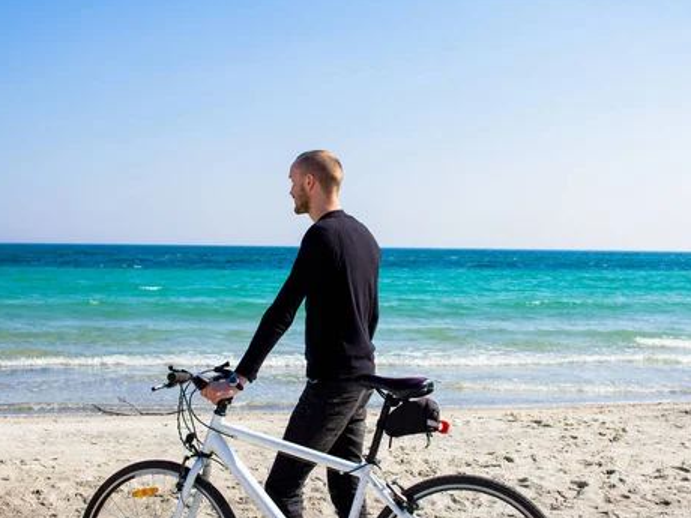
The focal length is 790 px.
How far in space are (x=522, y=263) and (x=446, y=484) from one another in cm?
7697

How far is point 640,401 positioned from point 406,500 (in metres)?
8.22

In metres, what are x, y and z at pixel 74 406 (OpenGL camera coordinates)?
(-3.07, -1.67, -8.91)

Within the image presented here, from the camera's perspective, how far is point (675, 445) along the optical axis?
6835 mm

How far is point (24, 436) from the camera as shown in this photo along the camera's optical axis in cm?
685

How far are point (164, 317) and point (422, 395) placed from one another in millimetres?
18517

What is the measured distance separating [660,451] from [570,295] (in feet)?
87.3

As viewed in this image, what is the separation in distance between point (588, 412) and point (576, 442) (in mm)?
1948

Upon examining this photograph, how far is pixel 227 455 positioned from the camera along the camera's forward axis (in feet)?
9.70

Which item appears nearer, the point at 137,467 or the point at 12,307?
the point at 137,467

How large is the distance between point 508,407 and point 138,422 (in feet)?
13.9

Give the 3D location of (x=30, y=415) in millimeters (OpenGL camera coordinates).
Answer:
(-3349, -1664, -8358)

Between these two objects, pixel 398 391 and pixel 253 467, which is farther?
pixel 253 467

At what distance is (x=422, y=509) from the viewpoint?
9.25 ft

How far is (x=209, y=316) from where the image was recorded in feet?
70.6

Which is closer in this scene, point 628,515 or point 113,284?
point 628,515

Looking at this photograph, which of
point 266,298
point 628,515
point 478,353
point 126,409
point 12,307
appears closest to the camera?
point 628,515

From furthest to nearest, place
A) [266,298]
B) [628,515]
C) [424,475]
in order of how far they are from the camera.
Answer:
[266,298] → [424,475] → [628,515]

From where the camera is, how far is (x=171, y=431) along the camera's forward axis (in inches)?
282

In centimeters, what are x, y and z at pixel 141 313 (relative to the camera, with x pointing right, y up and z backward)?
(-556, -148, -2152)

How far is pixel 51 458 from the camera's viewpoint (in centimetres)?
588

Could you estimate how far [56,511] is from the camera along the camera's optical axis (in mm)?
4801

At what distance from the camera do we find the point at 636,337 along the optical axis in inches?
699
